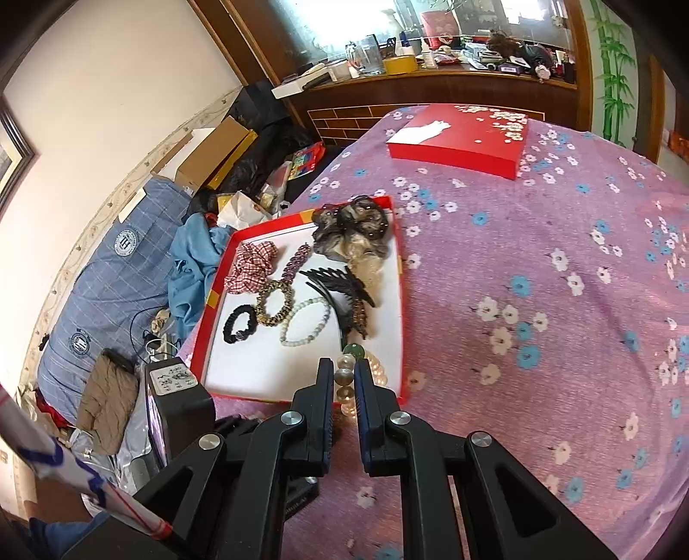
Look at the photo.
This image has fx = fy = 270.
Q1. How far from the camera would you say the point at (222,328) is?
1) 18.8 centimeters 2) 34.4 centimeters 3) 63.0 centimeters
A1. 2

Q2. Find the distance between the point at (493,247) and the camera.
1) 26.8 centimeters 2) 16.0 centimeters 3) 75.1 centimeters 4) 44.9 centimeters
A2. 1

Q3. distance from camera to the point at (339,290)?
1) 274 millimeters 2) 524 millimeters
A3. 1

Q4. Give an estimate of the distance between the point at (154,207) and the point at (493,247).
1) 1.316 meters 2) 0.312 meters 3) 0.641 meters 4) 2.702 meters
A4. 1

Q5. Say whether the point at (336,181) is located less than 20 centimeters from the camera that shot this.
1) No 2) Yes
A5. 1

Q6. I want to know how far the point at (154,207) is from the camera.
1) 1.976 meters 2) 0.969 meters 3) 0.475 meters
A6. 2

